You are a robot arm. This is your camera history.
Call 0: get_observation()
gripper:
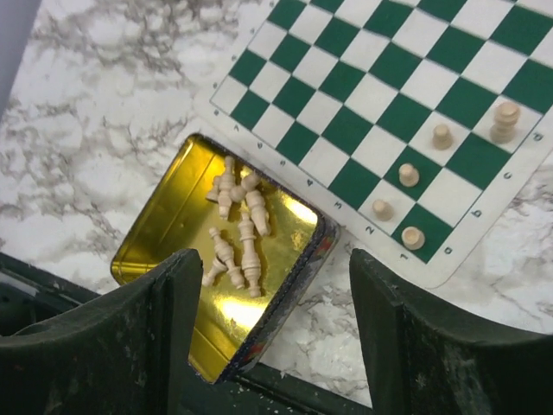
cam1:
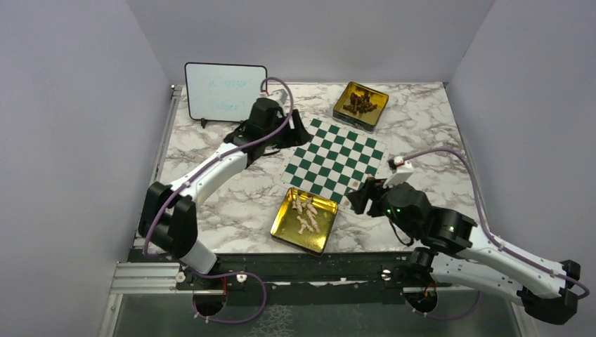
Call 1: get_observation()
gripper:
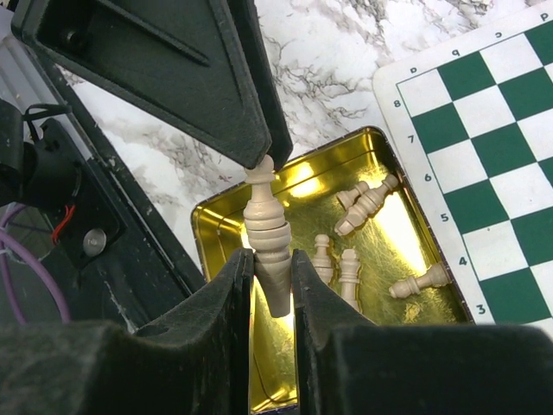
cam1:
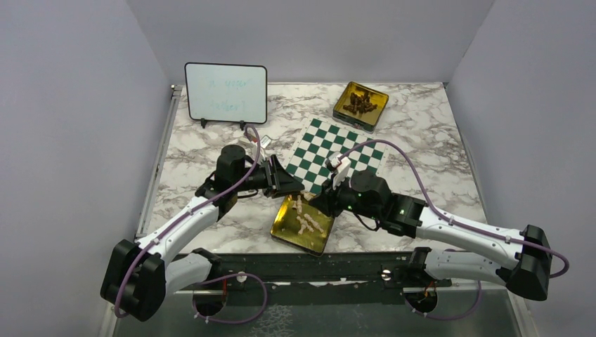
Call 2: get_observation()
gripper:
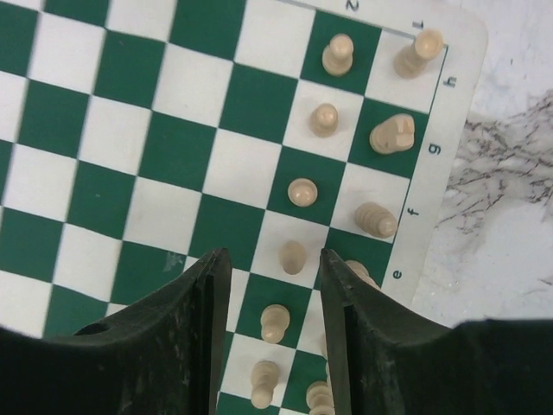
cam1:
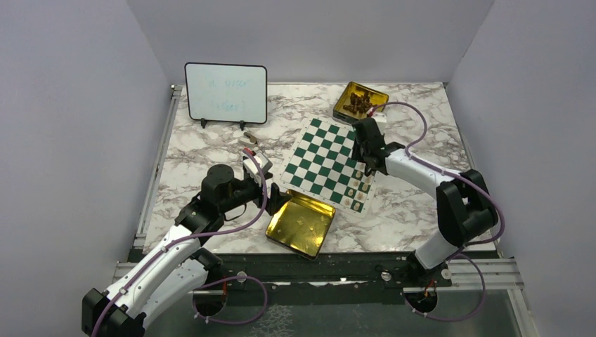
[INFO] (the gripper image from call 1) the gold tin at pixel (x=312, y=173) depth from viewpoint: 32.8 cm
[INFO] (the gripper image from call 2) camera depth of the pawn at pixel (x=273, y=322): 20.8 cm
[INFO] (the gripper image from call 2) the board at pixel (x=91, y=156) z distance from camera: 21.3 cm
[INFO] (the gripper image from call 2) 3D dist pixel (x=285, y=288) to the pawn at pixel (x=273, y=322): 2.0 cm
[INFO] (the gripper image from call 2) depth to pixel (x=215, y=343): 11.2 cm
